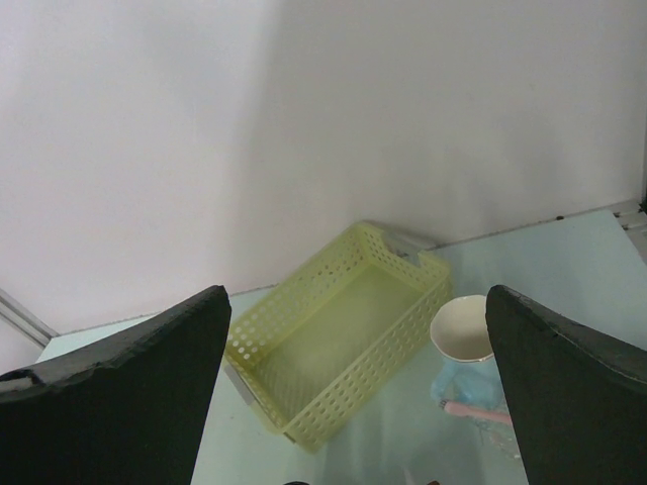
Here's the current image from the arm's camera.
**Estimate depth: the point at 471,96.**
Roughly 0.557 meters.

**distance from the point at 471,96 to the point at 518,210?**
Roughly 0.206 meters.

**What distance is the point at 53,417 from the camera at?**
Roughly 0.067 meters.

